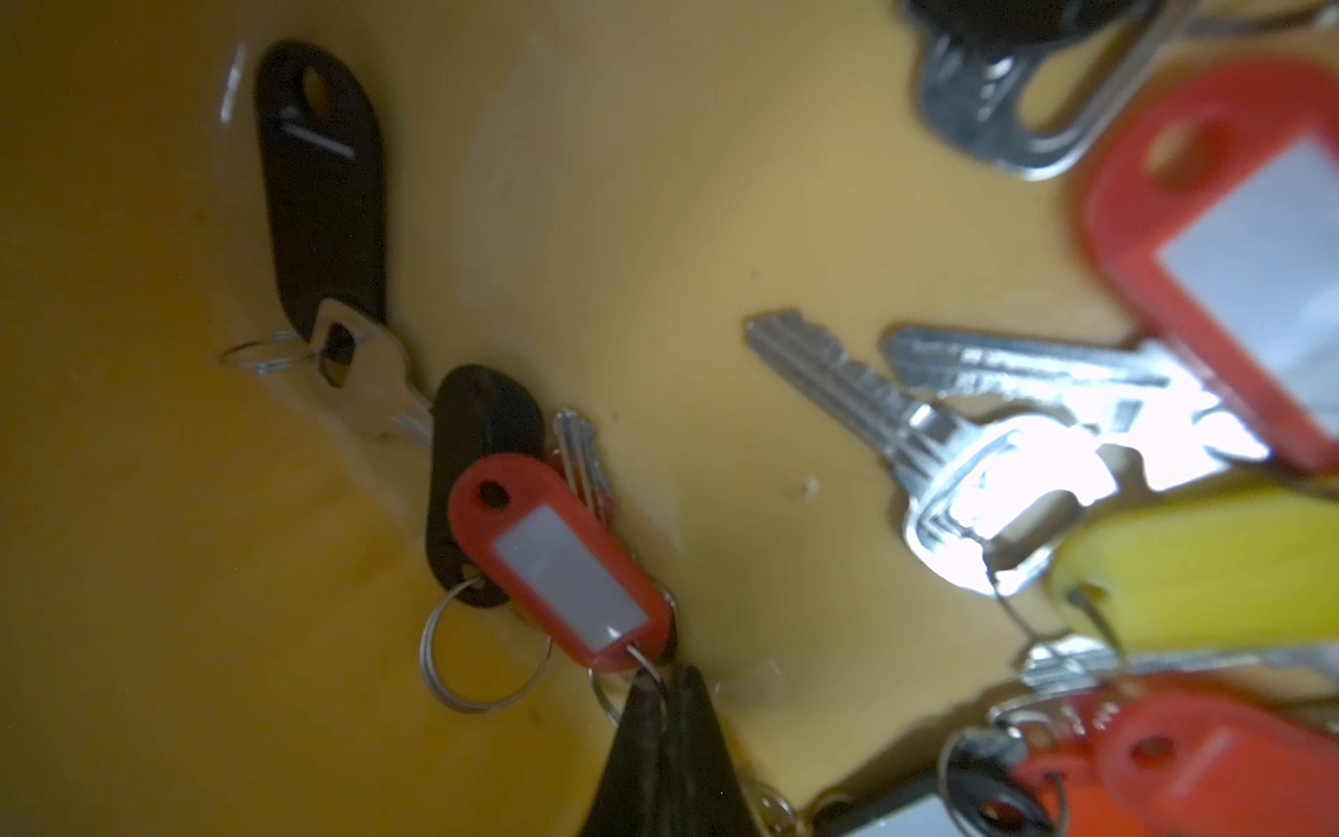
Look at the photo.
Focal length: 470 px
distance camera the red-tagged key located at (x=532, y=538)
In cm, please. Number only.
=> 8.4
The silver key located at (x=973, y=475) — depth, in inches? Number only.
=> 2.6
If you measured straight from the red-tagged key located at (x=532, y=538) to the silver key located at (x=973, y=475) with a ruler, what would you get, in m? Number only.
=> 0.071
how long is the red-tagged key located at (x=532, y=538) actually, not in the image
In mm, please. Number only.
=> 43
